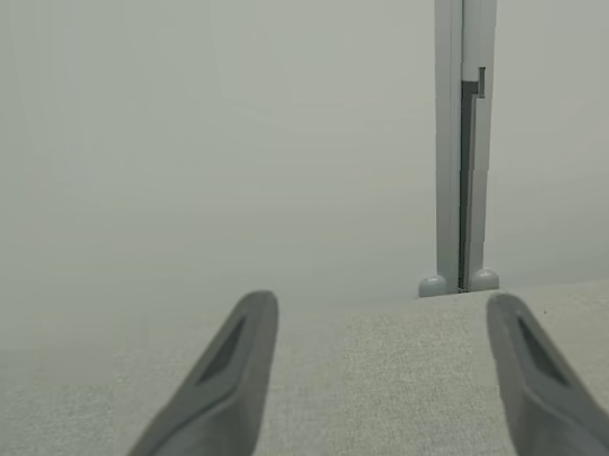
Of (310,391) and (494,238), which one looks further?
(494,238)

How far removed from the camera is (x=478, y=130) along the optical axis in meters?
0.646

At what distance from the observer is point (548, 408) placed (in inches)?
2.77

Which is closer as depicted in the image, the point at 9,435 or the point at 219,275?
the point at 9,435

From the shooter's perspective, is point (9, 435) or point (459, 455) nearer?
point (459, 455)

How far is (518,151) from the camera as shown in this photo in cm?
65.1

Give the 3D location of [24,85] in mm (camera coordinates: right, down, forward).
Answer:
(-293, -150, 646)

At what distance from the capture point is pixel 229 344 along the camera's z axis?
0.092 metres

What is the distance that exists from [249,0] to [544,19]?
321 mm

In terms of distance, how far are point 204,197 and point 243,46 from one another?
18.0 cm

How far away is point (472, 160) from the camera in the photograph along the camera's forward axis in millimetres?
663

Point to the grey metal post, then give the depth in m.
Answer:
(463,108), 0.650 m

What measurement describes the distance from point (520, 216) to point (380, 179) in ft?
0.631

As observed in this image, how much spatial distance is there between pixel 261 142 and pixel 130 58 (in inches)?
6.25

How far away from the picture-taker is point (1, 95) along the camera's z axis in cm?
65.1

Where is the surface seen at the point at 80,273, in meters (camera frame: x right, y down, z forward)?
(-0.273, 0.059, 0.729)

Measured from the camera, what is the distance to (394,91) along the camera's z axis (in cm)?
63.1

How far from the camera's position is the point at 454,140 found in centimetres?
65.1
